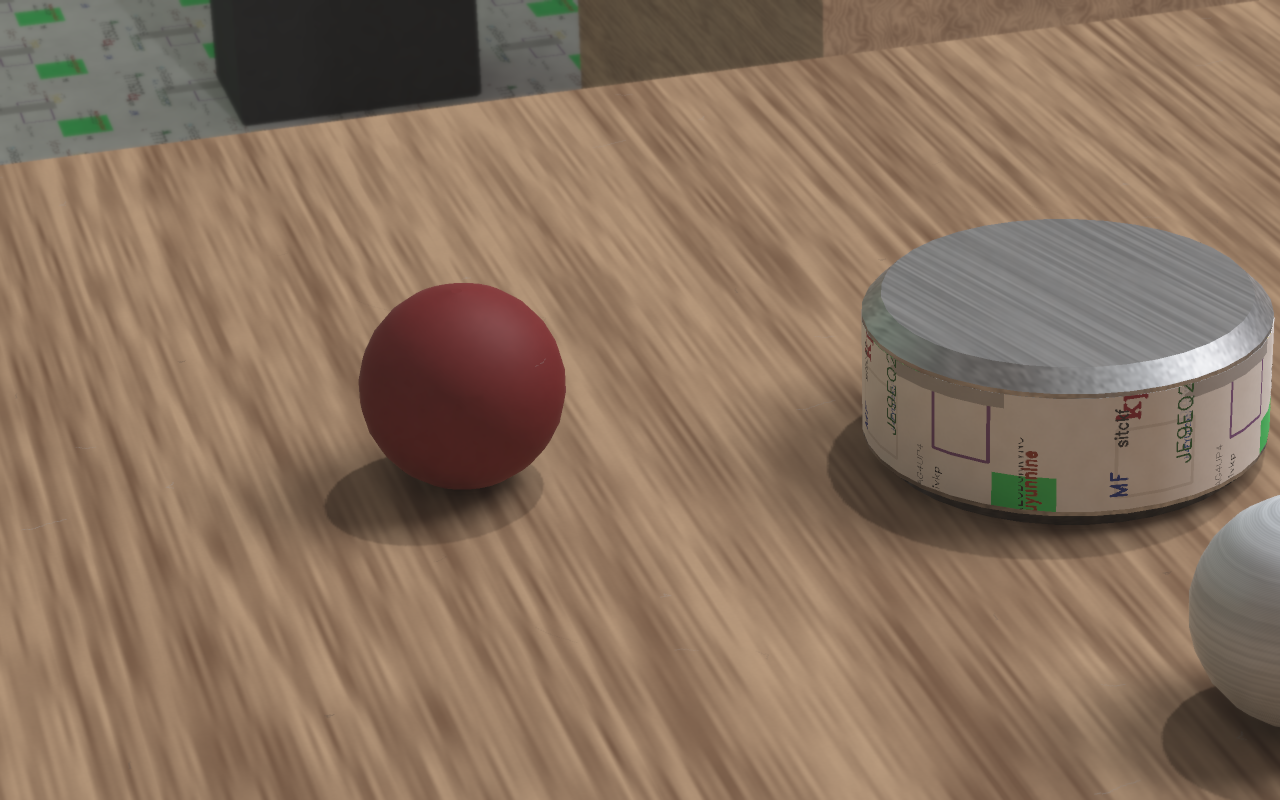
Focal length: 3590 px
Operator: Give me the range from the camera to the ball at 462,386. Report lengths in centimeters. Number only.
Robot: 72.2
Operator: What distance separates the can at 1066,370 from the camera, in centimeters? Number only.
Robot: 70.9
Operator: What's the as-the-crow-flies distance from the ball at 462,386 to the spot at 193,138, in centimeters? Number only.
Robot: 277.3
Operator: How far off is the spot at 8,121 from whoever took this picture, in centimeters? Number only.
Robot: 351.6
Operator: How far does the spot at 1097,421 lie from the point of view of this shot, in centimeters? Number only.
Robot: 71.0
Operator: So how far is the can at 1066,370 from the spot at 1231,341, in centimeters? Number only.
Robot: 3.7
